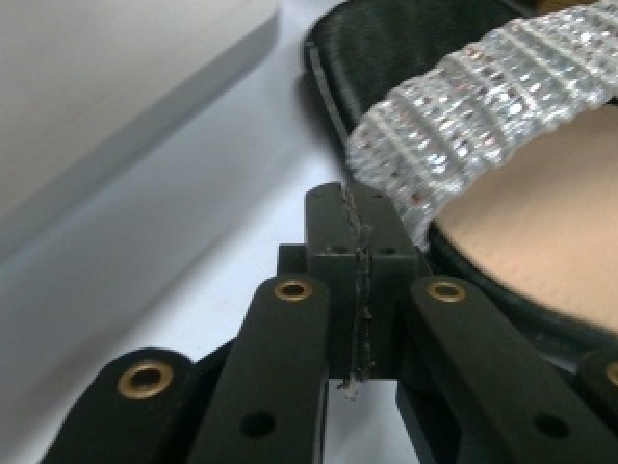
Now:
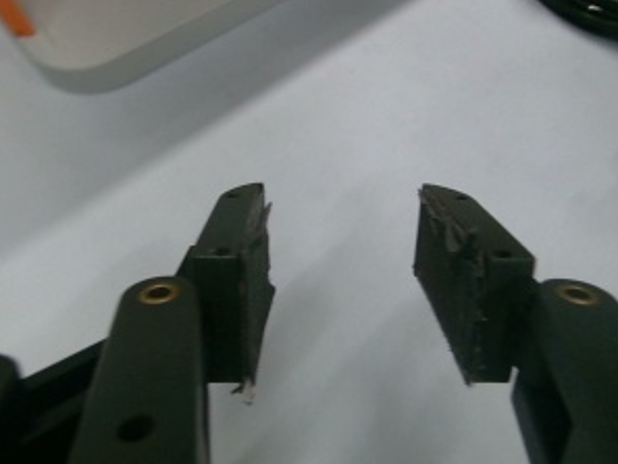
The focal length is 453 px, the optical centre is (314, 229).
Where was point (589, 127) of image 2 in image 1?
out of view
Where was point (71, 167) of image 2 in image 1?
out of view
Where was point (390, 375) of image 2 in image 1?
out of view
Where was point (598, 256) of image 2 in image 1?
out of view
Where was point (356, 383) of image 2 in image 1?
out of view
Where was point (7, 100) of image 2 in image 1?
out of view
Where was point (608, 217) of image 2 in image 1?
out of view
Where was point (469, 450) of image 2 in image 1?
out of view
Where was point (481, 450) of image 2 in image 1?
out of view
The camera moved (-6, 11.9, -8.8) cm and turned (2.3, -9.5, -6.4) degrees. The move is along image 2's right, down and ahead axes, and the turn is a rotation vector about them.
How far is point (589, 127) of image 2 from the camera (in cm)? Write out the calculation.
In image 1: out of view, so can't triangulate
Depth: about 16.9 cm
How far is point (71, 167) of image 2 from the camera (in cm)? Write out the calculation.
In image 1: out of view, so can't triangulate
Depth: about 15.3 cm
